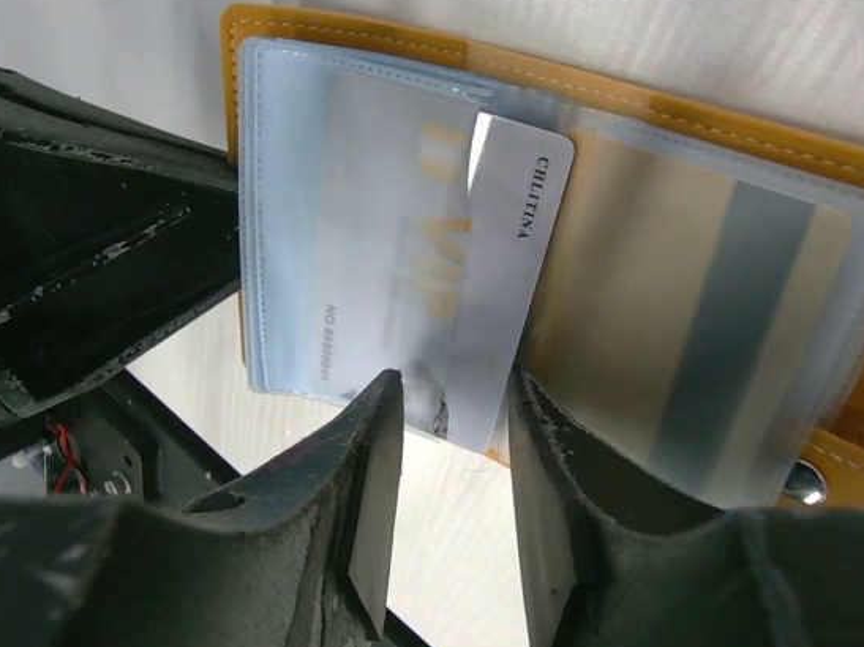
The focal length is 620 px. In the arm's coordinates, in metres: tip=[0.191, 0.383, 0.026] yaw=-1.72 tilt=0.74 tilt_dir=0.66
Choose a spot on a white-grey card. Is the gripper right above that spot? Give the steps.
White-grey card: pixel (504, 276)
Going straight down, the gripper lands at: (466, 374)
Error right in the image ≈ 0.010 m
Error up in the image ≈ 0.028 m
Image right, in the arm's axes = (cos(yaw), sin(yaw)) = (cos(-1.72), sin(-1.72)) = (-0.149, -0.989)
Image up, in the arm's axes = (-sin(yaw), cos(yaw)) = (0.989, -0.149)
Move = error right * image right + error up * image up = 0.010 * (-0.149, -0.989) + 0.028 * (0.989, -0.149) = (0.026, -0.014) m
New position = tip + move = (0.191, 0.383) + (0.026, -0.014) = (0.217, 0.369) m
Length of the move = sqrt(0.026^2 + (-0.014)^2) = 0.030 m
Lined up (within 0.02 m)? 0.030 >= 0.02, so no
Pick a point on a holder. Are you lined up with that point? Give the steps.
Holder: pixel (599, 87)
Going straight down, the gripper lands at: (466, 374)
Error right in the image ≈ 0.025 m
Error up in the image ≈ 0.068 m
Image right, in the arm's axes = (cos(yaw), sin(yaw)) = (cos(-1.72), sin(-1.72)) = (-0.149, -0.989)
Image up, in the arm's axes = (-sin(yaw), cos(yaw)) = (0.989, -0.149)
Move = error right * image right + error up * image up = 0.025 * (-0.149, -0.989) + 0.068 * (0.989, -0.149) = (0.064, -0.035) m
New position = tip + move = (0.191, 0.383) + (0.064, -0.035) = (0.255, 0.348) m
Length of the move = sqrt(0.064^2 + (-0.035)^2) = 0.073 m
Lined up (within 0.02 m)? 0.073 >= 0.02, so no
